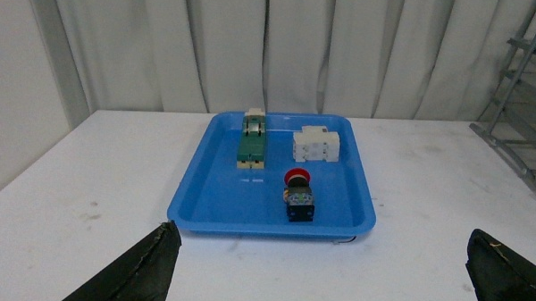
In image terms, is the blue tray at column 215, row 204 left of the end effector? yep
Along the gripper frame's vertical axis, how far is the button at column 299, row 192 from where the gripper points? Shift 0.220 m down.
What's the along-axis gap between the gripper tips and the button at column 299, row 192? It's 0.312 m.
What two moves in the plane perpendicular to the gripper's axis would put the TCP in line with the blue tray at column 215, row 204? Move 0.109 m left and 0.253 m down.
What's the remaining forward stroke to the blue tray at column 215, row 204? Roughly 0.328 m.
